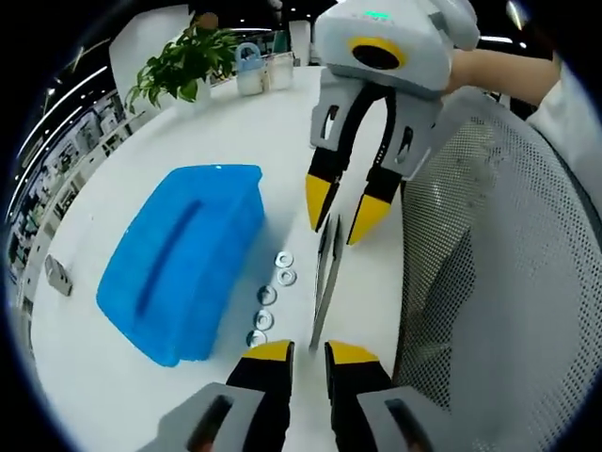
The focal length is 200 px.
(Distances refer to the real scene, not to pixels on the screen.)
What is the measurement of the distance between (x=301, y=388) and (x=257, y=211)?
0.491 feet

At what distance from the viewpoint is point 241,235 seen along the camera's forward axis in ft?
0.51

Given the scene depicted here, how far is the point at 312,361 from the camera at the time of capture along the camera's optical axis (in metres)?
0.12

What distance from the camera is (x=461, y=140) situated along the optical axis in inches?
6.45

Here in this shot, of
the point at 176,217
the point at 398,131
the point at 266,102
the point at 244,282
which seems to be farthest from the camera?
the point at 266,102

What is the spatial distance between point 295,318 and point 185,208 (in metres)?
0.17

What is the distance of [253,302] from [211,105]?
2.276ft

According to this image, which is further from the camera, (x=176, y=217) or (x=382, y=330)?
(x=176, y=217)

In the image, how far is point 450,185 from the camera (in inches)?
6.92

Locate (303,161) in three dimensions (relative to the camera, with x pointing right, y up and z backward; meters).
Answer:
(-0.011, 0.108, -0.249)

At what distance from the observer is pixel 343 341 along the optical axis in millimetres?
129

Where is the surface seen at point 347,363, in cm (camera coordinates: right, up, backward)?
(1.6, -5.6, -7.8)

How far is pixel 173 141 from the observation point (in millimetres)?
352

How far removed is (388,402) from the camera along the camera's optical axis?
47mm

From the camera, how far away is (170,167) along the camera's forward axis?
10.94 inches

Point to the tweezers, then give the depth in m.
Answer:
[324,283], 0.154 m

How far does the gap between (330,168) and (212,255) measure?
9.8 cm

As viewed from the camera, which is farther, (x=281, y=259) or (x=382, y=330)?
(x=281, y=259)

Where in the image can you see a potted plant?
(179, 66)
